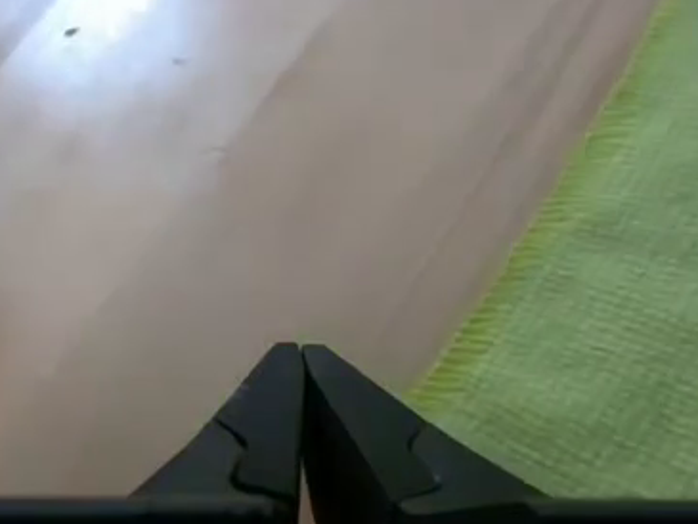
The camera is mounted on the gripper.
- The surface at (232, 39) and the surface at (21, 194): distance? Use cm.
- about 7.0 centimeters
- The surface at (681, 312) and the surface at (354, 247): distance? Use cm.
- about 5.8 centimeters
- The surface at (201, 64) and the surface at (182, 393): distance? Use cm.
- about 8.6 centimeters
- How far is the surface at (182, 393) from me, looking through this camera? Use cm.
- about 12.5 centimeters
